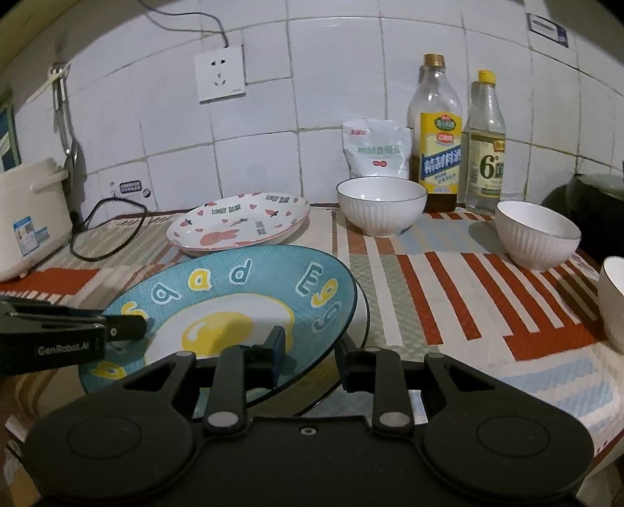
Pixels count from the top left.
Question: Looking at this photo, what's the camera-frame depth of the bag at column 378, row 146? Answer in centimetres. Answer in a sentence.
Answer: Seen from the camera, the bag at column 378, row 146 lies at a depth of 43.4 centimetres.

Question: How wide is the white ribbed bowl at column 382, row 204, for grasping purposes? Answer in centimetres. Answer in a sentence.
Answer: The white ribbed bowl at column 382, row 204 is approximately 10.4 centimetres in width.

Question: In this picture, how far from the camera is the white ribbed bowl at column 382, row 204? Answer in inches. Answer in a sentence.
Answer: The z-distance from the camera to the white ribbed bowl at column 382, row 204 is 12.4 inches.

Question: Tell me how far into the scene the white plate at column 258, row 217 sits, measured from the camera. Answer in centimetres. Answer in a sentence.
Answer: The white plate at column 258, row 217 has a depth from the camera of 44.3 centimetres.

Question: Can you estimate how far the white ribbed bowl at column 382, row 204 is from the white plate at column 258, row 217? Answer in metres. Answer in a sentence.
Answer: Going straight from the white plate at column 258, row 217 to the white ribbed bowl at column 382, row 204 covers 0.205 metres.

